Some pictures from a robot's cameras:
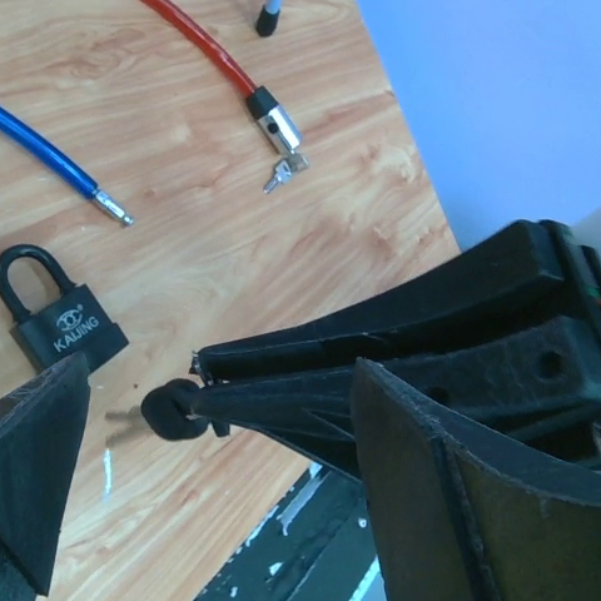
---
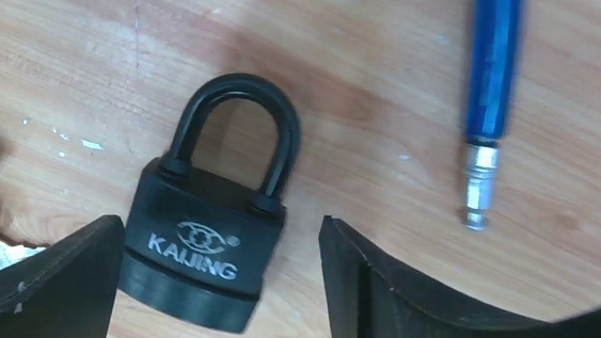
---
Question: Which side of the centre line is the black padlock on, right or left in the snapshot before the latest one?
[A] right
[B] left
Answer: B

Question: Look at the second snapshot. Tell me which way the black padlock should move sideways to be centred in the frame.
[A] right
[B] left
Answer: A

